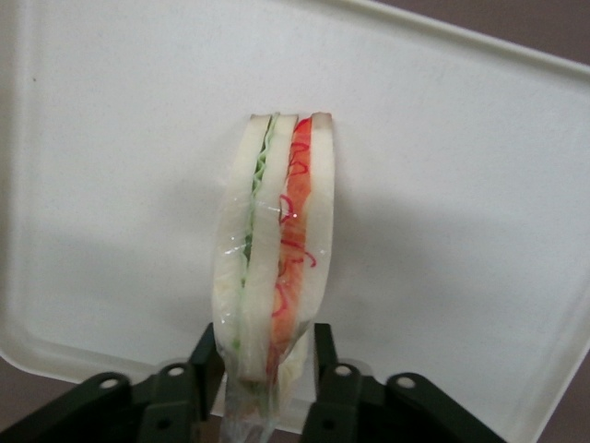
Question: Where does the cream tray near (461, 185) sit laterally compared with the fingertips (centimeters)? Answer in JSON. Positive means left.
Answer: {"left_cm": -10.9}

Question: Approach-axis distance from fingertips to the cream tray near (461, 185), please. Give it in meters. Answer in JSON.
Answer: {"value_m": 0.057}

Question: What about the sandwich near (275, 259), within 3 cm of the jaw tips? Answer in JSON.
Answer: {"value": false}

